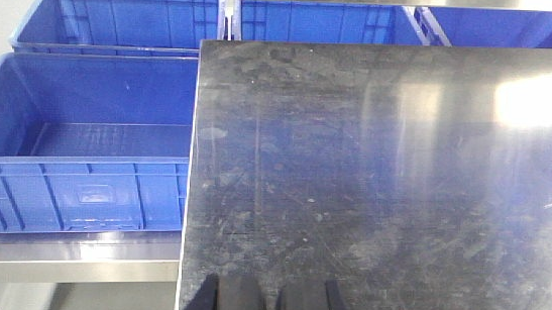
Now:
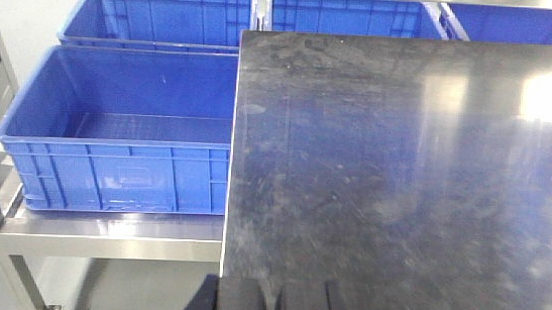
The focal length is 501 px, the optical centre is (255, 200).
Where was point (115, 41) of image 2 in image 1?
[73, 47]
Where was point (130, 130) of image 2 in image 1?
[94, 141]
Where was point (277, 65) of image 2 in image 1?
[240, 80]
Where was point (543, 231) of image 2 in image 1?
[538, 271]
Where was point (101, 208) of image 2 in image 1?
[62, 228]
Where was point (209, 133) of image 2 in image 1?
[178, 142]
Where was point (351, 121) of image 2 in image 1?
[322, 144]
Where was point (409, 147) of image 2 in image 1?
[386, 174]
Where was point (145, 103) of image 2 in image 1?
[109, 111]
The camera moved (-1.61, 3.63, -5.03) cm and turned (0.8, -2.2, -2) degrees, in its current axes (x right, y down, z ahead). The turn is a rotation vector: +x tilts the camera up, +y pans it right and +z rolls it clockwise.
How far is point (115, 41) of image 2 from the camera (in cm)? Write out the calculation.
Same point in image 1: (73, 47)
Lens distortion: small
Without the rotation = (73, 47) rotated by (-0.8, 2.2, 2) degrees = (100, 51)
Parallax in x = 100 - 115 = -15 px
Pixels from centre = 100 - 255 = -155 px
Depth = (focal length * move right - pixels from centre * move ahead) / parallax = (501 * (-1.61) - (-155) * (-5.03)) / (-15) = (-806.61 - 779.65) / (-15) = -1586.26 / (-15) = 105.8 cm
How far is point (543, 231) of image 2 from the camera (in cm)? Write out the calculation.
Same point in image 1: (538, 271)
Lens distortion: small
Without the rotation = (538, 271) rotated by (-0.8, 2.2, 2) degrees = (562, 290)
Parallax in y = 290 - 231 = 59 px
Pixels from centre = 290 - 200 = 90 px
Depth = (focal length * move down - pixels from centre * move ahead) / parallax = (501 * 3.63 - 90 * (-5.03)) / 59 = (1818.63 - (-452.7)) / 59 = 2271.33 / 59 = 38.5 cm
